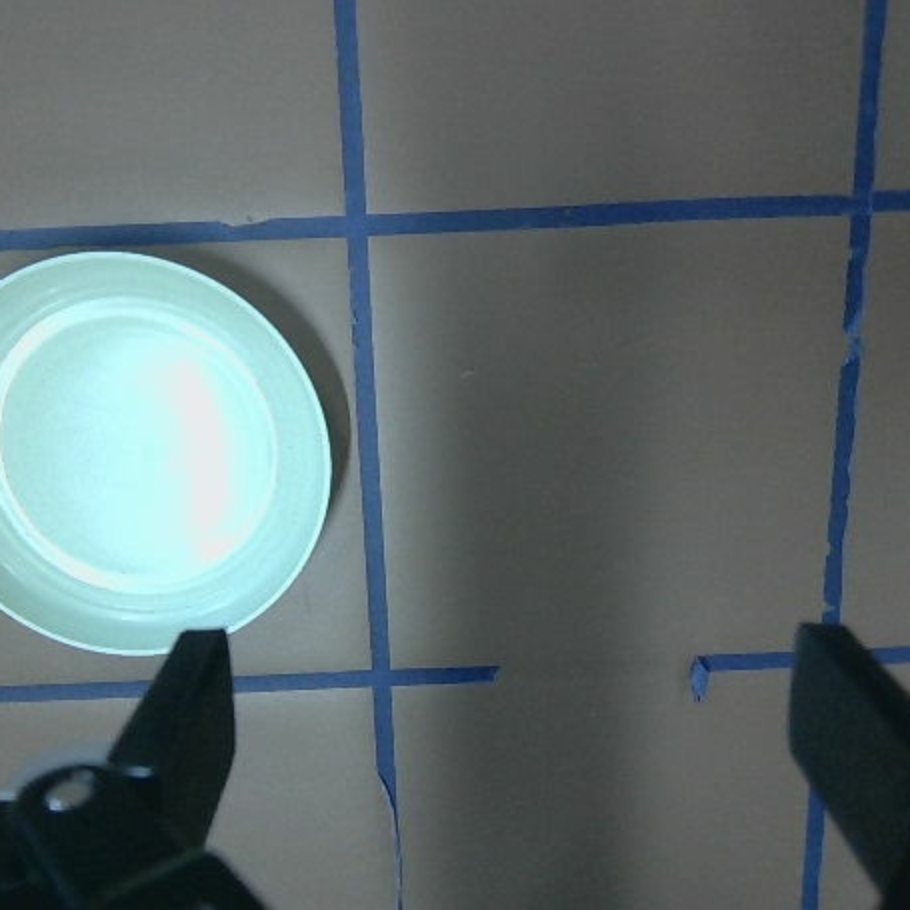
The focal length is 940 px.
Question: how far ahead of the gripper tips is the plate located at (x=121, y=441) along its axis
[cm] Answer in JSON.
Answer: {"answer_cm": 30.1}

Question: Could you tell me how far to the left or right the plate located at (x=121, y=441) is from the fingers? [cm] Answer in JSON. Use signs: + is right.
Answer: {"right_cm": -17.7}

